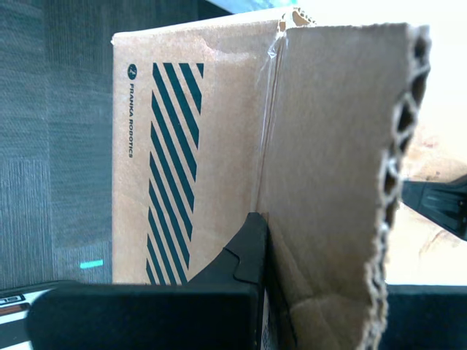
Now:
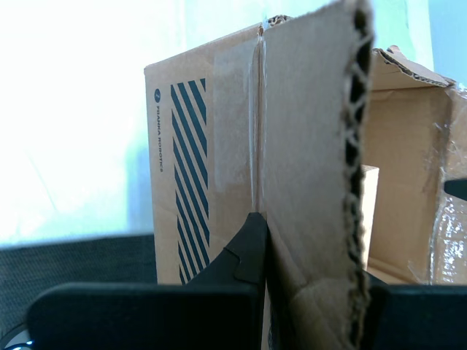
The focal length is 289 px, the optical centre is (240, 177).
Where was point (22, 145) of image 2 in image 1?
out of view
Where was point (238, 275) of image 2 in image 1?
on the gripper
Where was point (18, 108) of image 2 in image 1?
out of view
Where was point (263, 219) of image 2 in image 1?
on the gripper
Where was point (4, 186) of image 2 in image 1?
out of view
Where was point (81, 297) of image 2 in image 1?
on the gripper
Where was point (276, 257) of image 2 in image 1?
on the gripper
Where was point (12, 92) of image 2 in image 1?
out of view
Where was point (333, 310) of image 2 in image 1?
on the gripper
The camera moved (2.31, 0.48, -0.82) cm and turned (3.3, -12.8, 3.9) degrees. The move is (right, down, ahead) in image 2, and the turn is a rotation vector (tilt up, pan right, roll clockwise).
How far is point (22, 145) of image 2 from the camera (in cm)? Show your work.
In image 1: out of view, so can't triangulate
Depth ~ 18.7 cm
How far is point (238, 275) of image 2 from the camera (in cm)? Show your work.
In image 1: it moves with the camera, so can't triangulate
Depth ~ 6.1 cm
